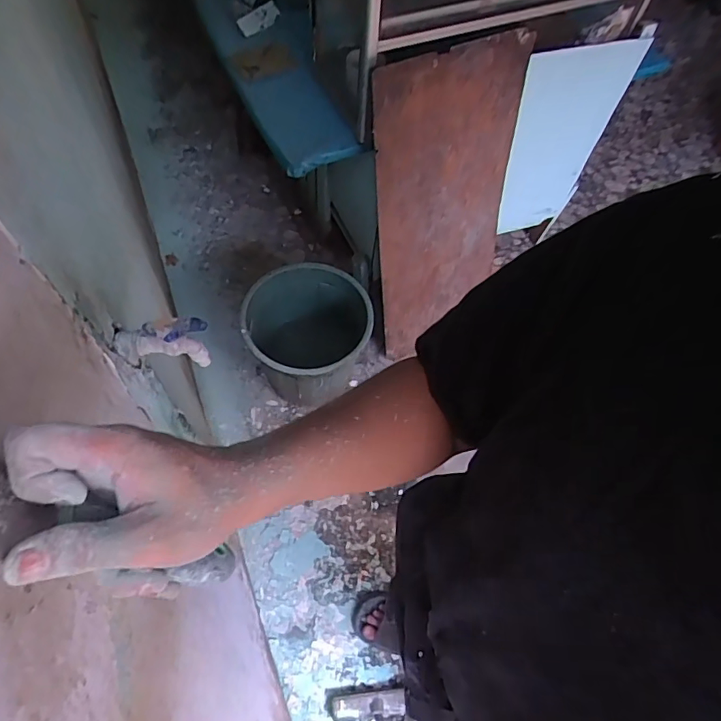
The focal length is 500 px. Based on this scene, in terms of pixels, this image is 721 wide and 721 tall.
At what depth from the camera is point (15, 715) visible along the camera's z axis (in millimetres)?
223

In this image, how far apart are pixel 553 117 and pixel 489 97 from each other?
273 millimetres

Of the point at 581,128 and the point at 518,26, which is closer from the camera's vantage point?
the point at 518,26

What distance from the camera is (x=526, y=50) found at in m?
1.134

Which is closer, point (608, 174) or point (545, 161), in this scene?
point (545, 161)

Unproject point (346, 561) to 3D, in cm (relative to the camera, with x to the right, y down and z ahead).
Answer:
(-3.8, 55.4, 139.0)

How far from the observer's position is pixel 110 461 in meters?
0.231

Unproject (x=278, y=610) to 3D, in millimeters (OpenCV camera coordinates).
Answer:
(-214, 652, 1314)

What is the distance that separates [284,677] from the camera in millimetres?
1290

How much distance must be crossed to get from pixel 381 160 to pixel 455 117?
0.216m

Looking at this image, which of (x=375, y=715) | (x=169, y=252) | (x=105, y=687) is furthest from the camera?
(x=169, y=252)

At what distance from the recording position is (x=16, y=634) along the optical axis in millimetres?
239

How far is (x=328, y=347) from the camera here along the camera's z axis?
5.586 feet

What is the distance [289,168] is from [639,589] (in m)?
1.104

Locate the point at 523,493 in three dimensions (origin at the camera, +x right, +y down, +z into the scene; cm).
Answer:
(9.2, 7.5, 28.5)

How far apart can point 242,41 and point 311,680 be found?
5.657 feet

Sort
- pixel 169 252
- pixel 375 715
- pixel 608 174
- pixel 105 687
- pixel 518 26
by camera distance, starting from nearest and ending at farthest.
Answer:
pixel 105 687 → pixel 518 26 → pixel 375 715 → pixel 169 252 → pixel 608 174

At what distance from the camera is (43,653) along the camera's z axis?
0.850ft

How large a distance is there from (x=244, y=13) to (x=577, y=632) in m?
1.610

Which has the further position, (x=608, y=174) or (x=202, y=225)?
(x=608, y=174)

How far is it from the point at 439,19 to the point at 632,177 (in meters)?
1.627

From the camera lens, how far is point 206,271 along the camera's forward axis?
181.3 cm

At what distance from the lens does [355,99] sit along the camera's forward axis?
3.799 feet
